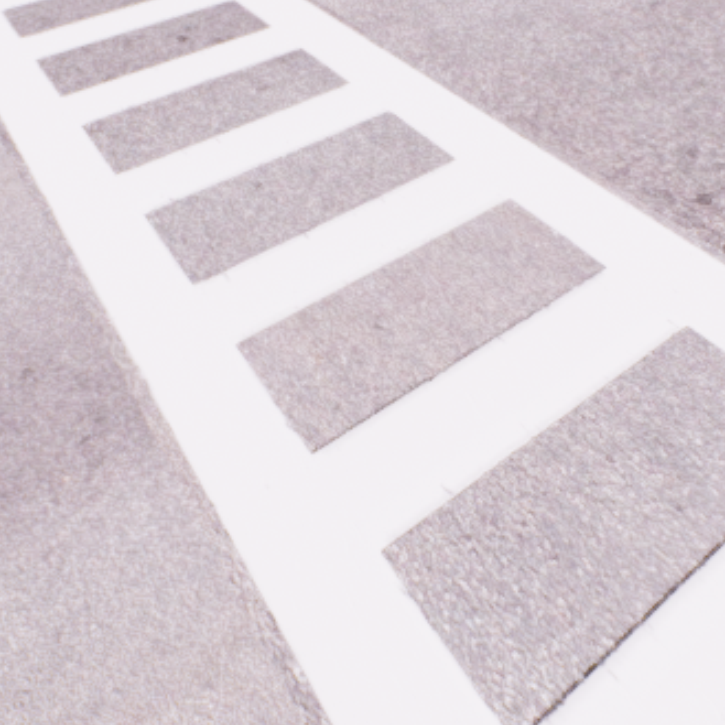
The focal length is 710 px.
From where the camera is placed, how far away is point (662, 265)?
373cm

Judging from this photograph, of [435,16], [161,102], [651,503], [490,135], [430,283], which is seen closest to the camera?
[651,503]

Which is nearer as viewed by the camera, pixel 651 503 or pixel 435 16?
pixel 651 503

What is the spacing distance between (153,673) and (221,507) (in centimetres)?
64

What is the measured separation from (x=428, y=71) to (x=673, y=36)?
83.5 inches

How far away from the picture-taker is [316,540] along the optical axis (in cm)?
308

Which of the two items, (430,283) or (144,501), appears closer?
(144,501)

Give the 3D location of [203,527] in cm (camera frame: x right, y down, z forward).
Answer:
(-63, 65, 321)

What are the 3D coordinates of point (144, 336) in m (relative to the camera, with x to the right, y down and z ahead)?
(-1.13, -0.18, 3.97)

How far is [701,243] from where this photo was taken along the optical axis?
149 inches

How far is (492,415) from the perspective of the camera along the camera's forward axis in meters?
3.31

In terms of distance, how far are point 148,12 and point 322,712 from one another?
6.46m

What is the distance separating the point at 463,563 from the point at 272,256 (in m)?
2.15

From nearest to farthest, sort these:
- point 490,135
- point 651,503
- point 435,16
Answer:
point 651,503
point 490,135
point 435,16

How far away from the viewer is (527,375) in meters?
3.41

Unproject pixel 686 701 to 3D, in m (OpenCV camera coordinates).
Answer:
(1.12, 1.14, 2.48)

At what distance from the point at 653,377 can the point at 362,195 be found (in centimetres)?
218

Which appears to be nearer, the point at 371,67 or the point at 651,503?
the point at 651,503

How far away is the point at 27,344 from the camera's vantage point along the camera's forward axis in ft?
13.3

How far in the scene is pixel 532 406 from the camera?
330cm

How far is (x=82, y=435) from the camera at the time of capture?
362cm

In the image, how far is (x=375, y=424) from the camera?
339cm

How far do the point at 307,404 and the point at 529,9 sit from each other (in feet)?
14.9
